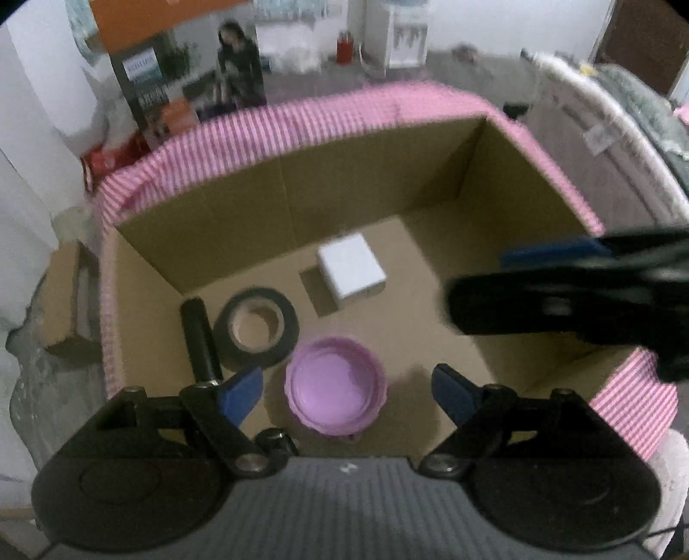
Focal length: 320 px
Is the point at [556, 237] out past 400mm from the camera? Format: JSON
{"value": false}
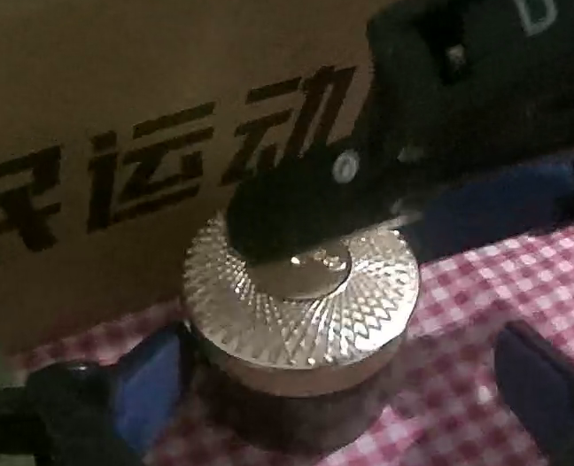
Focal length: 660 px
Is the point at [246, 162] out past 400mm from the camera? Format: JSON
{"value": false}
